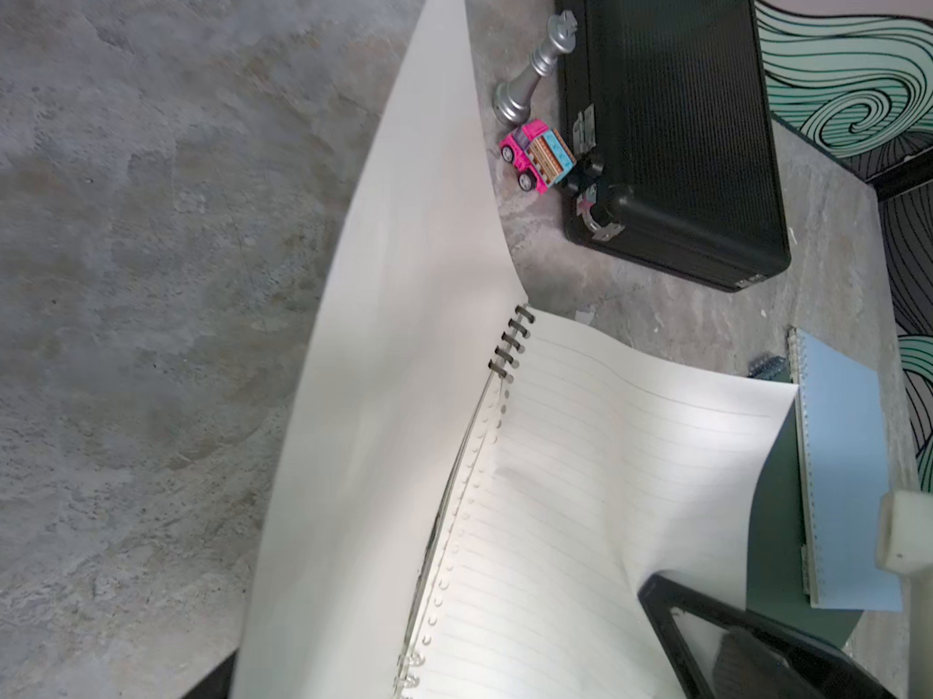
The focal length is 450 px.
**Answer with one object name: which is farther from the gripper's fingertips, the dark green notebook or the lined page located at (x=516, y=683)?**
dark green notebook

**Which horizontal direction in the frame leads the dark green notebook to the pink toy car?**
left

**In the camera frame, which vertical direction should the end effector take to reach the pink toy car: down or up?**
up

